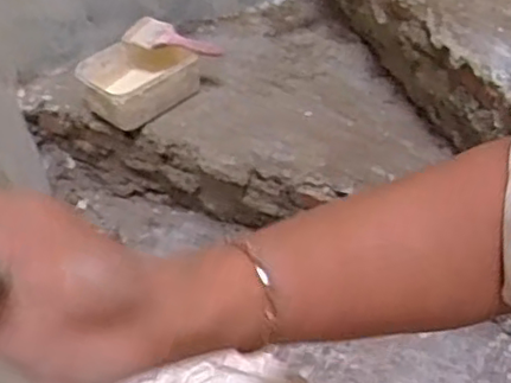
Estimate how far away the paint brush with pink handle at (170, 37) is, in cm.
129.6
